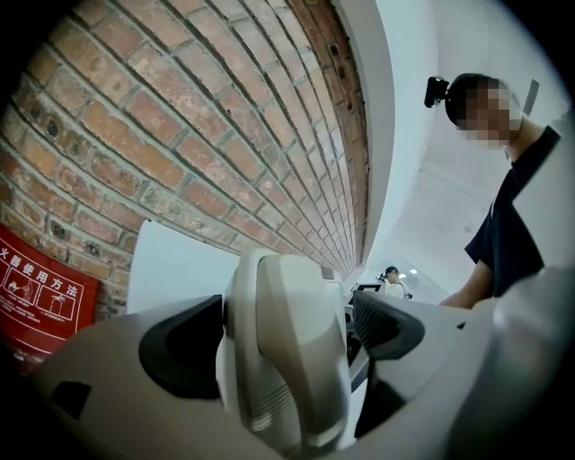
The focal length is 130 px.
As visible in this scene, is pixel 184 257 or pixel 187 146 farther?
pixel 184 257

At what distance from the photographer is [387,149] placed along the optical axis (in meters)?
0.438

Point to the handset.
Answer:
[288, 359]

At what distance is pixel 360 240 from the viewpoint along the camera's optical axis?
1469mm

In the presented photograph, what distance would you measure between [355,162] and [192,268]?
2.288 feet

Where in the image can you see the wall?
(162, 125)

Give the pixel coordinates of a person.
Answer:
[512, 225]

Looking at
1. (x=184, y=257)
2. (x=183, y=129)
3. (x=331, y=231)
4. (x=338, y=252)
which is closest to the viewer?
(x=183, y=129)

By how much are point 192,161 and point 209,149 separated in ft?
0.129

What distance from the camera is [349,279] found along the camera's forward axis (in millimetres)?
2752

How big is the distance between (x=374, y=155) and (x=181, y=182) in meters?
0.717

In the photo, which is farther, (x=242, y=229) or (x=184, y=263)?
(x=242, y=229)

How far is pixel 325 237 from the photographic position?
77.3cm

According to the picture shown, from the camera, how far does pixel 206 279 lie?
0.228 meters

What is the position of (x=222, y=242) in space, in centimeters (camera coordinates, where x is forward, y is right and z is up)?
(34.8, -18.4, -3.5)

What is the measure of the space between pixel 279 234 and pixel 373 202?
711mm

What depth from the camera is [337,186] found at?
56.4cm

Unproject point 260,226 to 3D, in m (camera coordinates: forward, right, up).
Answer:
(0.412, -0.088, 0.007)

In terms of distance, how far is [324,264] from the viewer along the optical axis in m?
1.060

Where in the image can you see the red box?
[35, 288]

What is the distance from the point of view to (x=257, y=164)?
29.9 cm
